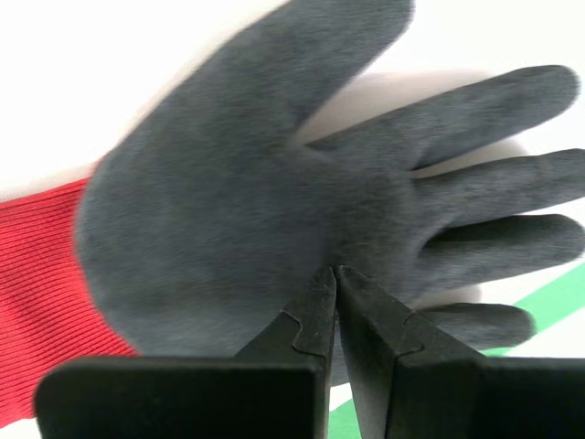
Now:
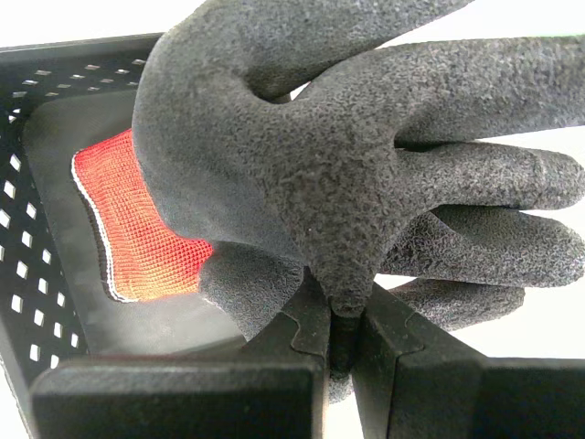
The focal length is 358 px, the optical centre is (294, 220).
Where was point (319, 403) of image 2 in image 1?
on the gripper
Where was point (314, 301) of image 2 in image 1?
on the gripper
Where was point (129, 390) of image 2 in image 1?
on the gripper
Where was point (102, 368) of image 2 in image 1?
on the gripper
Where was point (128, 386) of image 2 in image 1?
on the gripper
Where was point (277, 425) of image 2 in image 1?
on the gripper
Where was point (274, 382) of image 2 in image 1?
on the gripper
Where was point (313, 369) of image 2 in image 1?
on the gripper
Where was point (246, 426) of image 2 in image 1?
on the gripper
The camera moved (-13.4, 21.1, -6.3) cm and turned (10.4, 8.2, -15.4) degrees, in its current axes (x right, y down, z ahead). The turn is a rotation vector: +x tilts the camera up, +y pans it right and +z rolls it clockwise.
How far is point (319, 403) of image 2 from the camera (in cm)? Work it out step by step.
Match in image 1: it moves with the camera, so can't triangulate
Depth by eye ≈ 3.6 cm
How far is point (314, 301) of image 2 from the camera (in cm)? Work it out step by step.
Match in image 1: it moves with the camera, so can't triangulate
Depth by eye ≈ 7.7 cm
